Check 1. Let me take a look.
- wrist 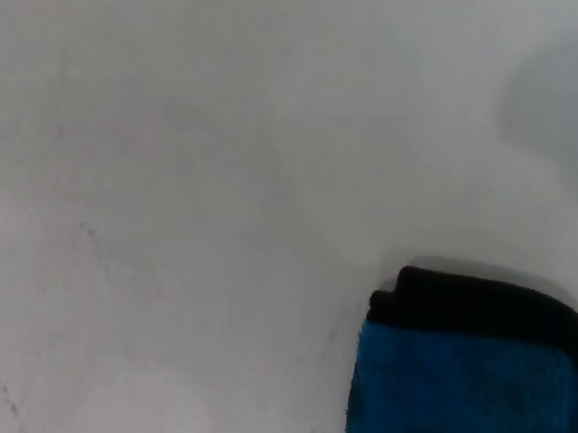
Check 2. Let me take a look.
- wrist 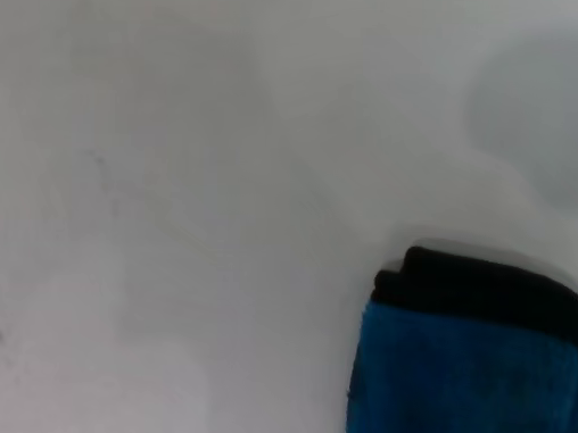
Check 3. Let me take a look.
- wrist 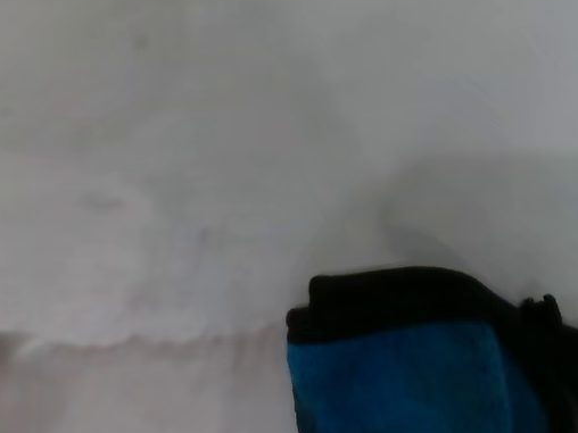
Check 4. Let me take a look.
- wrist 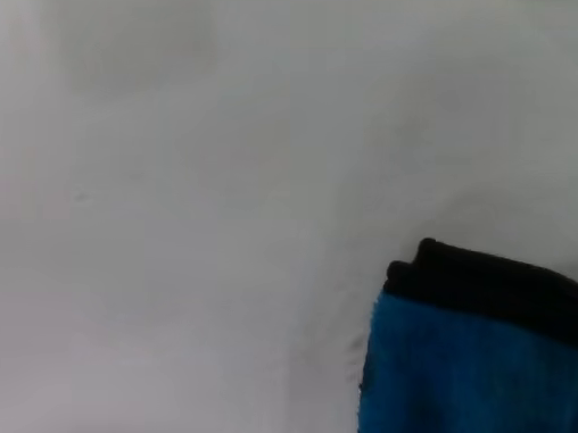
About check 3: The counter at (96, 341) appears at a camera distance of 0.198 m.
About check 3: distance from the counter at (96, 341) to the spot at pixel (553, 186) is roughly 0.150 m
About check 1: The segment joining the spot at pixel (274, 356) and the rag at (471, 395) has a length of 0.059 m.
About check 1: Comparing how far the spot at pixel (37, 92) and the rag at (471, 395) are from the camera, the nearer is the rag at (471, 395).
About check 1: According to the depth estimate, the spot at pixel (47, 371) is 0.218 m from the camera.
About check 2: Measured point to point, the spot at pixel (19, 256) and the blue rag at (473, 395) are 0.138 m apart.
